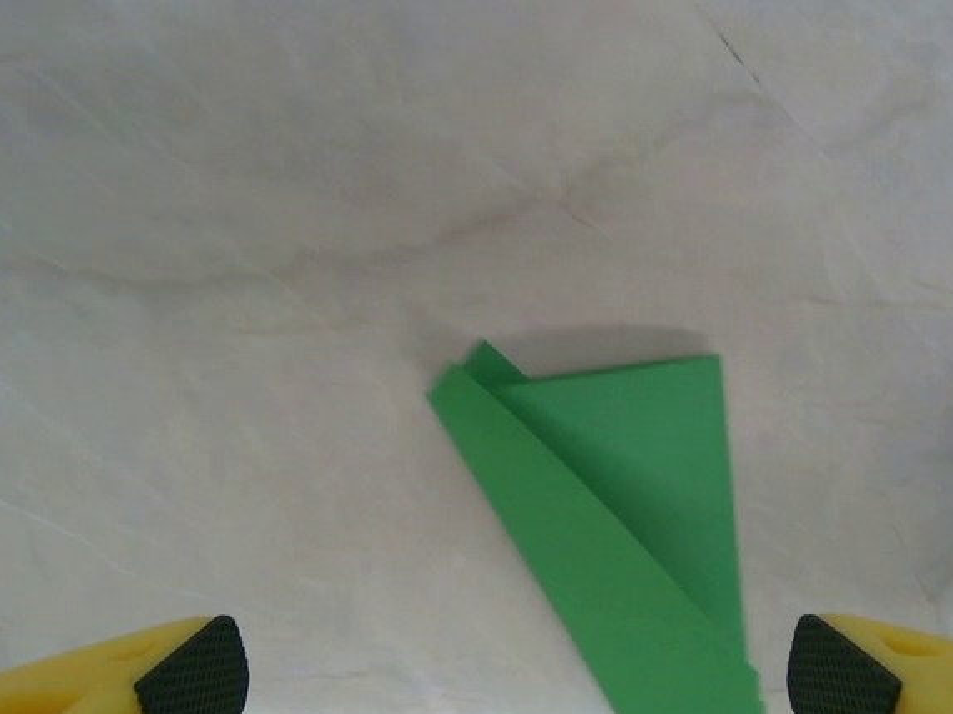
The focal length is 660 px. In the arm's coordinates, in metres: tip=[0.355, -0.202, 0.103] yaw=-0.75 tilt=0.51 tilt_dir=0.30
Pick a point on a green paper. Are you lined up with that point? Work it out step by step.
Green paper: pixel (633, 511)
Spot straight below the gripper: (426, 530)
Offset right in the picture ≈ 0.059 m
Offset up in the picture ≈ 0.003 m
Picture right, in the arm's axes = (cos(yaw), sin(yaw)) = (cos(-0.75), sin(-0.75)) = (0.732, -0.682)
Picture up, in the arm's axes = (-sin(yaw), cos(yaw)) = (0.682, 0.732)
Move = offset right * picture right + offset up * picture up = 0.059 * (0.732, -0.682) + 0.003 * (0.682, 0.732) = (0.045, -0.038) m
Target = tip + move = (0.355, -0.202) + (0.045, -0.038) = (0.400, -0.240) m
Distance to move = sqrt(0.045^2 + (-0.038)^2) = 0.059 m
Lined up (within 0.02 m)? 0.059 >= 0.02, so no
